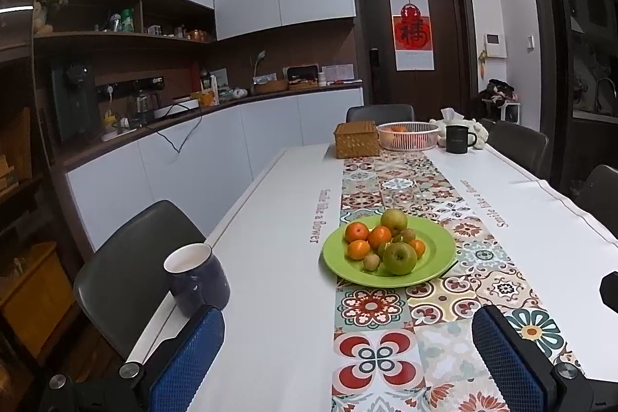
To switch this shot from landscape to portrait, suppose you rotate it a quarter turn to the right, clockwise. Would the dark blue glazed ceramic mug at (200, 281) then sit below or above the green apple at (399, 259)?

above

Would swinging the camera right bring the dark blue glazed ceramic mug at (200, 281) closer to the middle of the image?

no

